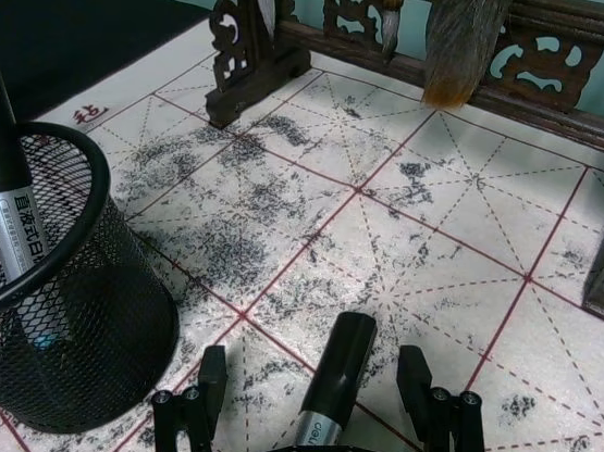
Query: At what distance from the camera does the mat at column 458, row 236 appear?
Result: 22.8 cm
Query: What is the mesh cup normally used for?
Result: Holding pens and markers
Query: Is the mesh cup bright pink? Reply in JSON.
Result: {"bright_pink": false, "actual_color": "black"}
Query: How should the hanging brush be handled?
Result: Lift it gently and avoid crushing or bending its bristles.
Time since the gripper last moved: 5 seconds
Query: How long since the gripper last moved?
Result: The gripper last moved 5 seconds ago.
